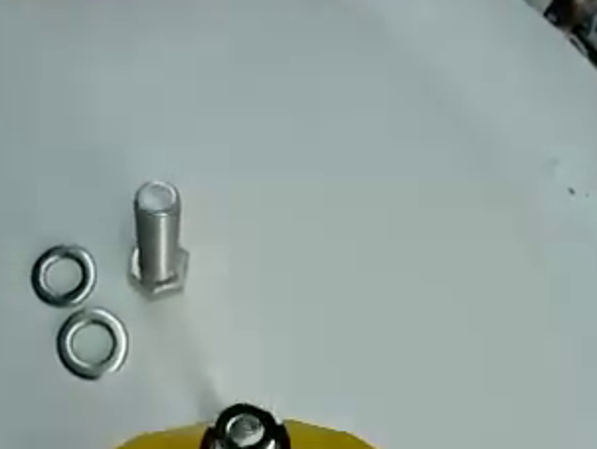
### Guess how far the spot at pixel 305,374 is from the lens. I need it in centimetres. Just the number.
20.2

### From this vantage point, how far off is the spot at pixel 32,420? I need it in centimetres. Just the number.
14.8

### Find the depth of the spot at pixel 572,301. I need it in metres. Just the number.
0.292

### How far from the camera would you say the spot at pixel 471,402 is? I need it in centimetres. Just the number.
21.9

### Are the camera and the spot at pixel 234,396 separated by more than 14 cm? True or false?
true

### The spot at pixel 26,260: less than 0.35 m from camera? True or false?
true

